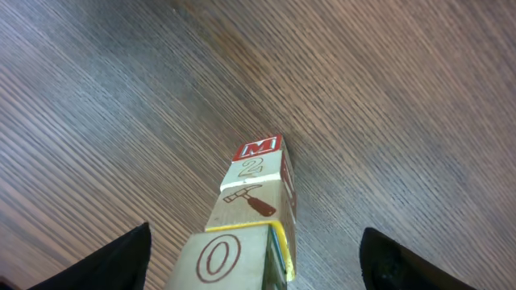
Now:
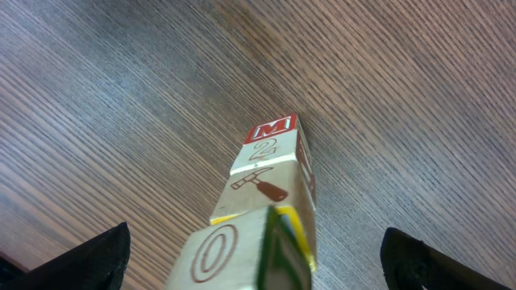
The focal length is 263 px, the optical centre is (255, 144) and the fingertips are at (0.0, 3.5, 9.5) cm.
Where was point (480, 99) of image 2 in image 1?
[442, 130]
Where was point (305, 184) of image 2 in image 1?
[288, 200]
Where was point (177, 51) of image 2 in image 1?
[174, 72]
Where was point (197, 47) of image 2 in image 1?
[193, 70]
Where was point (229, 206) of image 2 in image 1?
[223, 218]
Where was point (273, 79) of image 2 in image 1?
[262, 102]
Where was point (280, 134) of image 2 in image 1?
[266, 153]
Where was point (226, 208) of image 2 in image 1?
[220, 219]
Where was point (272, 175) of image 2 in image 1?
[260, 192]
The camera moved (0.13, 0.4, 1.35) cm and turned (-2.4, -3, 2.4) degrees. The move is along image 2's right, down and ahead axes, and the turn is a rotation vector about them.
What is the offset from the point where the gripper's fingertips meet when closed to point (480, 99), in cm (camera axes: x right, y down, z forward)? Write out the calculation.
Same point in image 1: (442, 130)
Lens distortion: small
Corrected for the turn = (442, 130) rotated by (2.4, 3, -2.4) degrees = (463, 110)
Shift in x = 463 − 480 = -17 px
Pixels from centre = 463 − 255 = 208 px
Depth = (focal length × move right − pixels from centre × move ahead) / shift = (263 × 0.13 − 208 × 1.35) / (-17) = (34.19 − 280.8) / (-17) = -246.61 / (-17) = 14.5 cm
Right of the camera ≈ 12.6 cm
Down from the camera ≈ -2.5 cm
From the fingertips = (right, down, depth) − fingertips = (12.6, -2.5, 14.5) − (0.0, 3.5, 9.5) = (12.6, -6.0, 5.0) cm
Between the fingers? no
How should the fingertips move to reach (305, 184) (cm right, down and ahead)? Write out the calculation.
Same point in image 1: (288, 200)
Lens distortion: small
Corrected for the turn = (288, 200) rotated by (2.4, 3, -2.4) degrees = (304, 187)
Shift in y = 187 − 184 = 3 px, too small to triangulate
Depth by eye ≈ 10.7 cm
Right of the camera = (x − centre x) × depth / focal length = (305 − 255) × 10.7 / 263 = 2.0 cm
Down from the camera = (y − centre y) × depth / focal length = (184 − 144) × 10.7 / 263 = 1.6 cm
From the fingertips = (right, down, depth) − fingertips = (2.0, 1.6, 10.7) − (0.0, 3.5, 9.5) = (2.0, -1.9, 1.2) cm
Between the fingers? no
